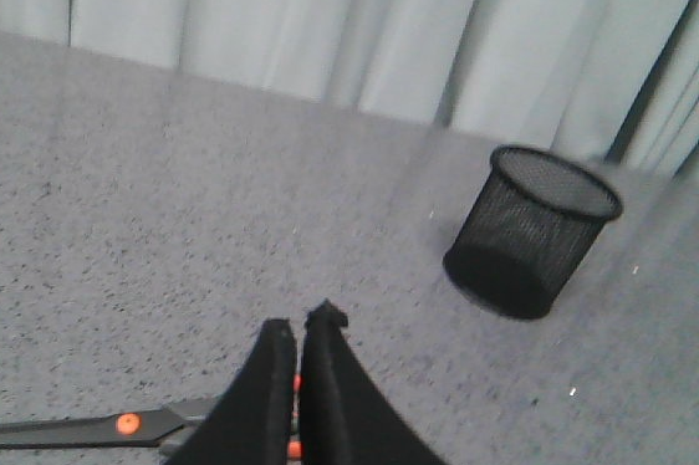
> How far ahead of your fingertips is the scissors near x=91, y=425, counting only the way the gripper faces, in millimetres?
122 millimetres.
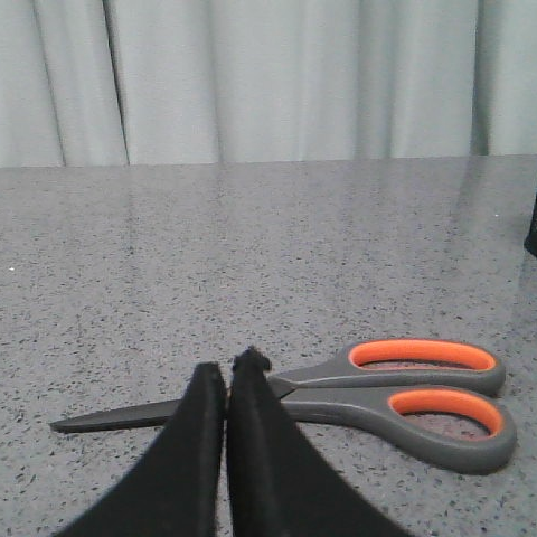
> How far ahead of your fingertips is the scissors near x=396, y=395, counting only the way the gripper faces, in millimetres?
101 millimetres.
